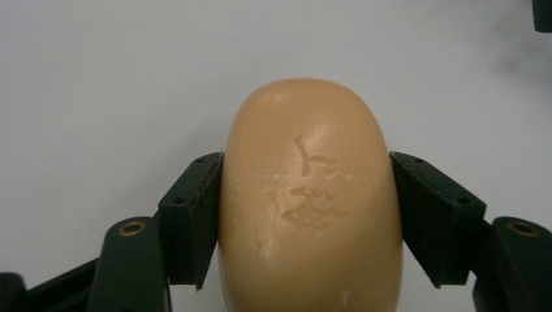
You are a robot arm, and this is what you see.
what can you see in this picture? a smooth tan-orange rounded bar, dark gripper fingers, and a plain pale grey surface.
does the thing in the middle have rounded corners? yes, its corners are rounded.
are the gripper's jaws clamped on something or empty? clamped on something
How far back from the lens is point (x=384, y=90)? approx. 19cm
